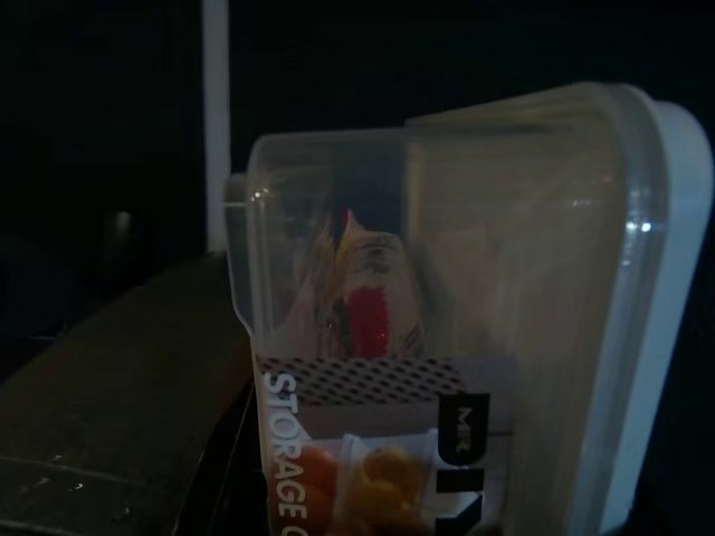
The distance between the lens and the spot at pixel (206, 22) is 62 centimetres.
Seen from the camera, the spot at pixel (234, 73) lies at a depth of 64 centimetres.
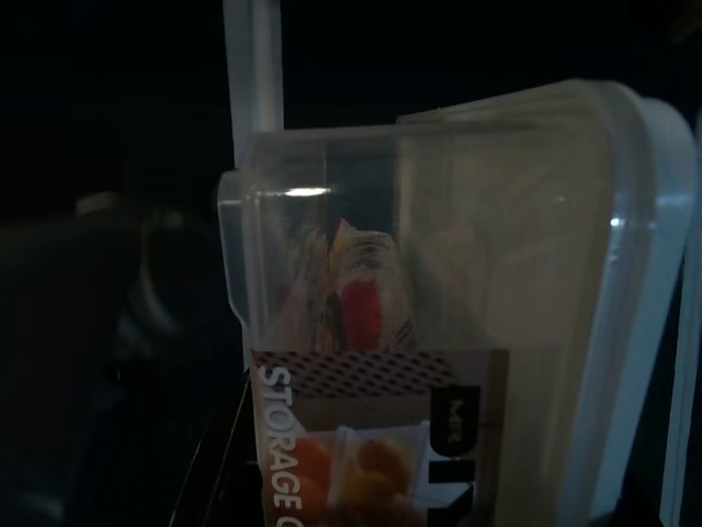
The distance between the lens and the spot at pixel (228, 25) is 60 centimetres.
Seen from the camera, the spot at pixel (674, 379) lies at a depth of 78 centimetres.
